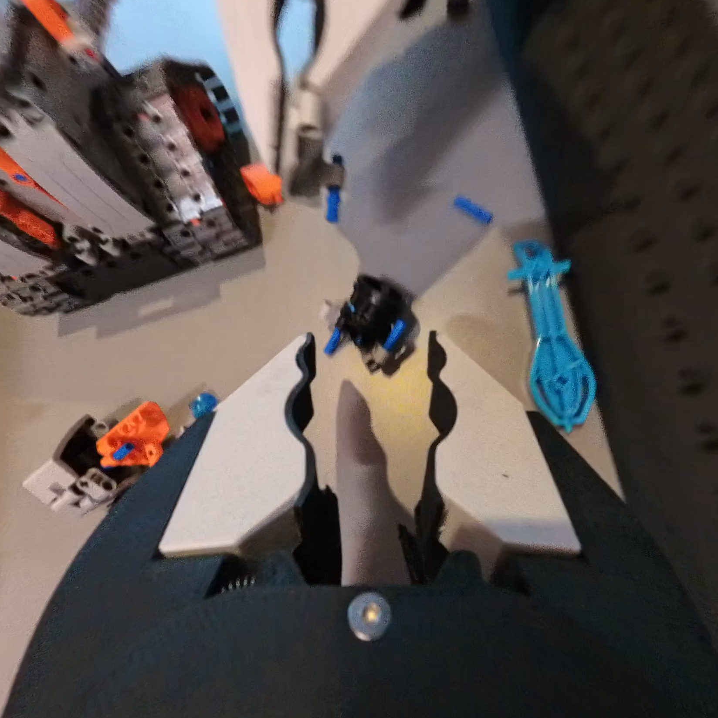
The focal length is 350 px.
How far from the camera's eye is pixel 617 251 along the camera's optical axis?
6.03 inches

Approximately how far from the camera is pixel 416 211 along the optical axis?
208 mm

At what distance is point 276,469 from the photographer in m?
0.076

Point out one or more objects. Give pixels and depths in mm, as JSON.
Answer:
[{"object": "beige table", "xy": [181, 360], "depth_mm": 218}]

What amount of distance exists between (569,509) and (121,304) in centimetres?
27.5

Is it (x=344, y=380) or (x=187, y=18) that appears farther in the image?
(x=187, y=18)

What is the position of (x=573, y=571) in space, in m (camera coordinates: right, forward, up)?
(0.036, 0.055, -0.035)

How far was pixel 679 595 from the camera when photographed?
51mm

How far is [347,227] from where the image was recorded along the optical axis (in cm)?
21.7

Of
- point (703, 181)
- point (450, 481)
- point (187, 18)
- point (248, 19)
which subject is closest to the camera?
point (450, 481)

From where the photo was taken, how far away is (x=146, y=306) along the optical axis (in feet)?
0.778

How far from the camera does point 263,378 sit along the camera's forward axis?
106mm

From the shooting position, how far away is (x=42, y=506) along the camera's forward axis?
0.211 meters

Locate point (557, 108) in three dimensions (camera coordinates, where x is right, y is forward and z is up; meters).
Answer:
(0.104, 0.185, 0.131)

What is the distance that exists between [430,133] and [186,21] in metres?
0.268

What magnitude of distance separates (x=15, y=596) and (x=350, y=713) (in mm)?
263

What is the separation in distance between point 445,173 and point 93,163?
0.590 ft

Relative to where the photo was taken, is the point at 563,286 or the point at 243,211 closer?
the point at 563,286
